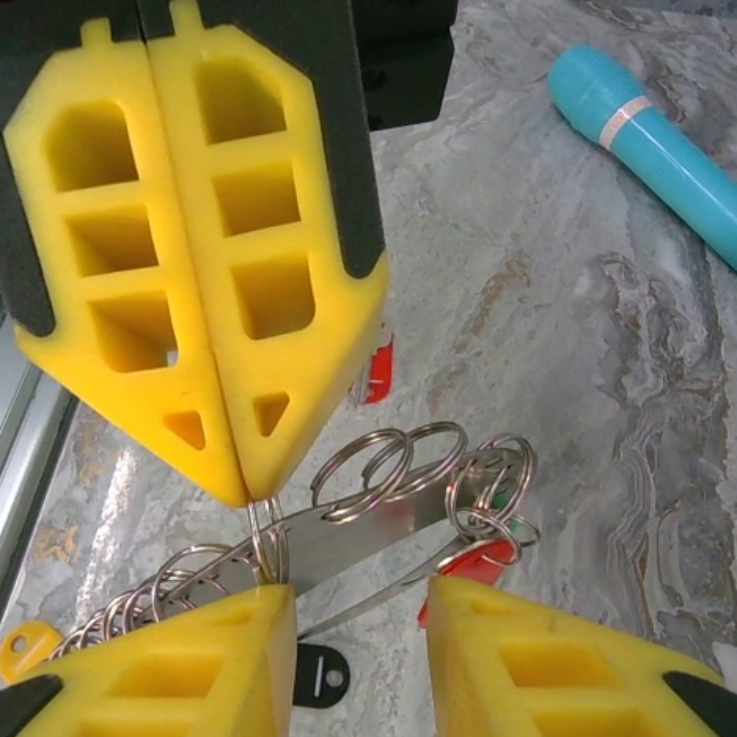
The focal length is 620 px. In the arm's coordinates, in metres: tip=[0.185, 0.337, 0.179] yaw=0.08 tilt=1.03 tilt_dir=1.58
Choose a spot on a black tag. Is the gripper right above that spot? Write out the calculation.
Black tag: at (324, 671)
Where the gripper would land: (313, 711)
Error right in the image ≈ 0.004 m
Error up in the image ≈ 0.014 m
Image right, in the arm's axes = (cos(yaw), sin(yaw)) = (cos(0.08), sin(0.08)) = (0.997, 0.080)
Image up, in the arm's axes = (-sin(yaw), cos(yaw)) = (-0.080, 0.997)
Move = error right × image right + error up × image up = 0.004 × (0.997, 0.080) + 0.014 × (-0.080, 0.997) = (0.003, 0.014) m
Target = tip + move = (0.185, 0.337) + (0.003, 0.014) = (0.188, 0.351) m
Distance to move = √(0.003² + 0.014²) = 0.014 m
Lined up (within 0.02 m)? 0.014 < 0.02, so yes
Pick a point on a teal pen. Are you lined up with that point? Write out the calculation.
Teal pen: at (596, 93)
Where the gripper would land: (313, 711)
Error right in the image ≈ 0.168 m
Error up in the image ≈ 0.344 m
Image right, in the arm's axes = (cos(yaw), sin(yaw)) = (cos(0.08), sin(0.08)) = (0.997, 0.080)
Image up, in the arm's axes = (-sin(yaw), cos(yaw)) = (-0.080, 0.997)
Move = error right × image right + error up × image up = 0.168 × (0.997, 0.080) + 0.344 × (-0.080, 0.997) = (0.140, 0.356) m
Target = tip + move = (0.185, 0.337) + (0.140, 0.356) = (0.325, 0.693) m
Distance to move = √(0.140² + 0.356²) = 0.383 m
Lined up (within 0.02 m)? 0.383 ≥ 0.02, so no
